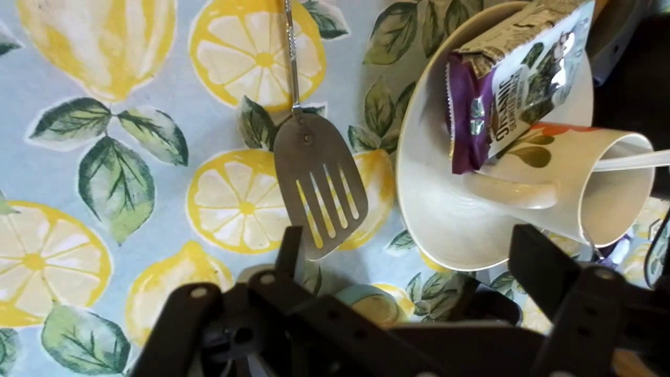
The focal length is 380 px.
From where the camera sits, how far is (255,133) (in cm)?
24.5

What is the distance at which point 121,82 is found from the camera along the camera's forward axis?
0.664 ft

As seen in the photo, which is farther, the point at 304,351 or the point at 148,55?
the point at 148,55

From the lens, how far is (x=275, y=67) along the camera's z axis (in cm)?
23.8

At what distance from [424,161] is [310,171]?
98 millimetres

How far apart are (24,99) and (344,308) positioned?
19.3cm

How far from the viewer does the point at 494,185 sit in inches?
10.97

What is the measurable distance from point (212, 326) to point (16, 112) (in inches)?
6.52

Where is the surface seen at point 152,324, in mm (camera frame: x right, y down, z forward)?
(-122, 87, 251)

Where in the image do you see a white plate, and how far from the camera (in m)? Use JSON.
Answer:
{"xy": [434, 210], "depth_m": 0.321}

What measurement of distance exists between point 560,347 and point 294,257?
79 mm

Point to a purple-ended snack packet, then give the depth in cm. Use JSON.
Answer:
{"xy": [523, 78], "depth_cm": 25.8}

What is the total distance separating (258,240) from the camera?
27.0 cm

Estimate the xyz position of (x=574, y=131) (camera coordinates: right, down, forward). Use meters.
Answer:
(0.170, -0.043, 0.274)

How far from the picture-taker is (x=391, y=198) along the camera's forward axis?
12.36 inches

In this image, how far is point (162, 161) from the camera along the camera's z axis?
0.224 m

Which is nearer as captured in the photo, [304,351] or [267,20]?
[304,351]

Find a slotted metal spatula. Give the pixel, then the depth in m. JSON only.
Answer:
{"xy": [319, 157], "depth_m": 0.257}

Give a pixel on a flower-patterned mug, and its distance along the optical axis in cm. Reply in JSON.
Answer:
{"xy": [554, 193], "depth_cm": 26.1}

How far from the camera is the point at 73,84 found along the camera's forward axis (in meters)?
0.193

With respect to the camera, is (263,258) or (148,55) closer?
(148,55)
